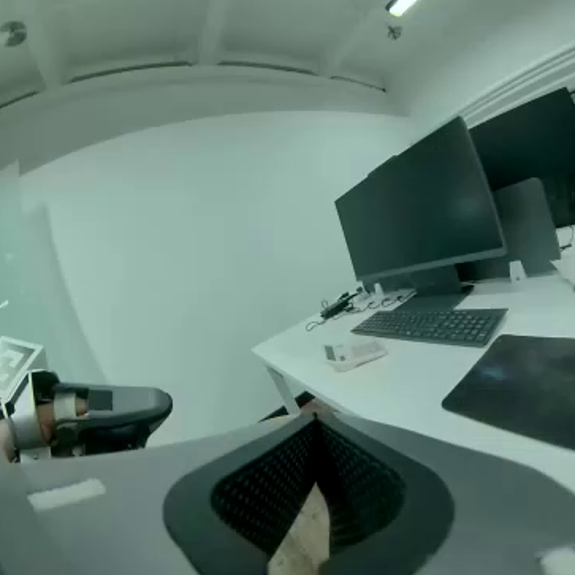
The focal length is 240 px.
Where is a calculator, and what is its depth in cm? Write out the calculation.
Location: (354, 355)
Edges: (327, 358), (386, 353)
Span in the image = √((386 − 327)² + (358 − 353)²) = 59 px
Actual span ≈ 12.9 cm
Distance from the camera = focal length × actual span ÷ span in the image = 240 × 12.9 ÷ 59 = 52.5 cm
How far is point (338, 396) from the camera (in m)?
0.421
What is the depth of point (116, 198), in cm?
125.2
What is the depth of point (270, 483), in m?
0.072
